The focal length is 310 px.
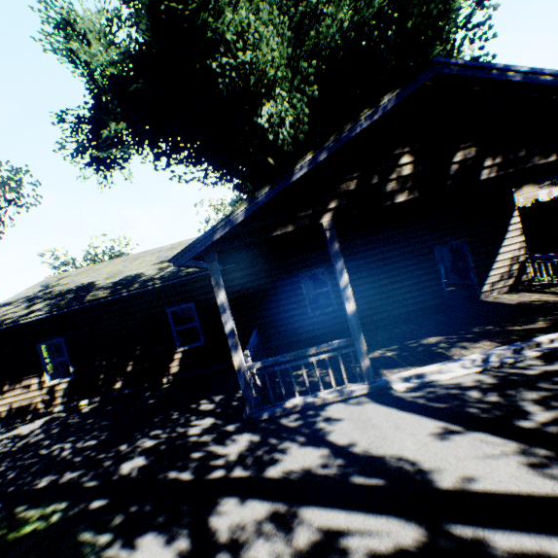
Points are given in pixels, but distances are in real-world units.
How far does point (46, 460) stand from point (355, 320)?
26.0 ft

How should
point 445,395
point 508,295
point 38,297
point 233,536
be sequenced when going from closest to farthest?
point 233,536
point 445,395
point 508,295
point 38,297

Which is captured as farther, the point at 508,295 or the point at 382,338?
the point at 508,295

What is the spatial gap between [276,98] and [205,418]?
14960 millimetres

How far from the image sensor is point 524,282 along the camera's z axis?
11375 millimetres

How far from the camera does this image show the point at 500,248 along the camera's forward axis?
1136 centimetres

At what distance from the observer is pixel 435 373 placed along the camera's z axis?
6.25 metres

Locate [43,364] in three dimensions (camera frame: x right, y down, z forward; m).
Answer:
(-8.73, 3.17, 11.30)

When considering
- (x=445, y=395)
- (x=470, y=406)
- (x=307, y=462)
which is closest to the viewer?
(x=307, y=462)

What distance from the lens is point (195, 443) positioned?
6.12 metres

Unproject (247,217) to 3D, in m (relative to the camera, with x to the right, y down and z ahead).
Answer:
(-0.64, -1.24, 6.31)

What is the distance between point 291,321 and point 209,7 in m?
15.3

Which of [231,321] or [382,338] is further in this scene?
[382,338]

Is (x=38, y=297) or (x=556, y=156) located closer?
(x=556, y=156)

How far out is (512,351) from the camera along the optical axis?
20.5 ft

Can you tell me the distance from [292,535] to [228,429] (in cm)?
322

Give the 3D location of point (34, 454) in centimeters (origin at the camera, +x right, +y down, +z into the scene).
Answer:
(-627, 451, 777)

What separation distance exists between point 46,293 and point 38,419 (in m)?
4.94

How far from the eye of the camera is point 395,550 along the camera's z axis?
116 inches

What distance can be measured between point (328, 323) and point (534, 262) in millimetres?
7441

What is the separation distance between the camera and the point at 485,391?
534 centimetres

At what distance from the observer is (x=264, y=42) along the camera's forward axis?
545 inches

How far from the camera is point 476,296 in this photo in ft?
37.8
